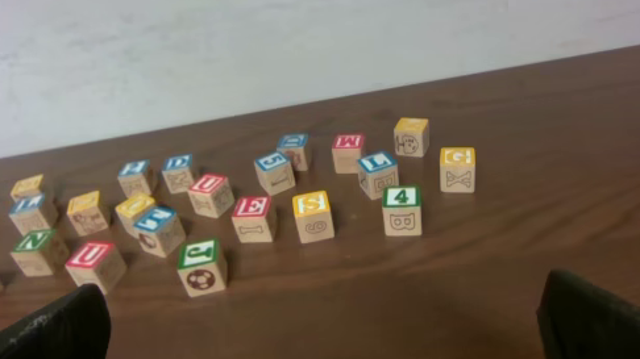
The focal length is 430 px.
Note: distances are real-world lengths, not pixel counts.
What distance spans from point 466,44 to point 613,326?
57.5 centimetres

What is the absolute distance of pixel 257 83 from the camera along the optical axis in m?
0.598

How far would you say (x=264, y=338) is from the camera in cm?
29.6

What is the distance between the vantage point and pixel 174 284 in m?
0.352

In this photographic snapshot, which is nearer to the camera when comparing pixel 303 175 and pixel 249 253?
pixel 249 253

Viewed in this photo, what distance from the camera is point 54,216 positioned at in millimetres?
461

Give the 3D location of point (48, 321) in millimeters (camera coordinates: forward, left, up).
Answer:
(77, 49, -26)

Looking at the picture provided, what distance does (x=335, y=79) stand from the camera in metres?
0.601

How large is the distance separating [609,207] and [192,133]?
1.602 ft

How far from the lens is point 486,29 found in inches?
22.63

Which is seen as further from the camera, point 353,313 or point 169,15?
point 169,15

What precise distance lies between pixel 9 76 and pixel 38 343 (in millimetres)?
647

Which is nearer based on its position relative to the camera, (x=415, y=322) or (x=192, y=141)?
(x=415, y=322)

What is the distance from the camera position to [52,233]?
389 millimetres

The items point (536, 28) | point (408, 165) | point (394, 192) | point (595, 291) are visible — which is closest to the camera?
point (595, 291)

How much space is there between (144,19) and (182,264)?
36.8 cm

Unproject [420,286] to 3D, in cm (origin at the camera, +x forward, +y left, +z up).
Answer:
(31.1, -7.2, -7.6)

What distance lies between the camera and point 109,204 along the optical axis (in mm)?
474

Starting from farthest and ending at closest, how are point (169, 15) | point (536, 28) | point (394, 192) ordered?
point (536, 28) → point (169, 15) → point (394, 192)

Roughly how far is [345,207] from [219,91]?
30.0 centimetres

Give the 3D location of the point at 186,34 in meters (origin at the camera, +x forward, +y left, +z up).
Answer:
(0.554, 0.177, 0.192)

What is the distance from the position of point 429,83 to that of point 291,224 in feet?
1.092

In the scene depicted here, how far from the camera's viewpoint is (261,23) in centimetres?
55.2
